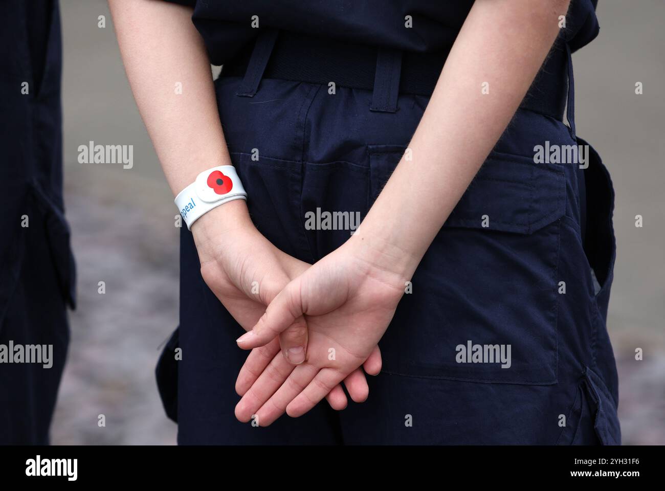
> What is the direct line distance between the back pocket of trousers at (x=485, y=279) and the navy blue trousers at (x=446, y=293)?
1.4in.
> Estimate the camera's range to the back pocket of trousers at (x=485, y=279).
37.2in.
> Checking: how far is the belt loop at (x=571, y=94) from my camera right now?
38.5in.
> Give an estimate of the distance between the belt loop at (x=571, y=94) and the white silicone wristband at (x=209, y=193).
13.3in.
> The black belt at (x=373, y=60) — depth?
37.4in.
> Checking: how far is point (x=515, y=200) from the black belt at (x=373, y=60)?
6.9in.
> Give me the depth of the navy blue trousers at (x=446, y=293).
37.1in.
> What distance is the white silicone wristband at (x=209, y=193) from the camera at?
38.5in.
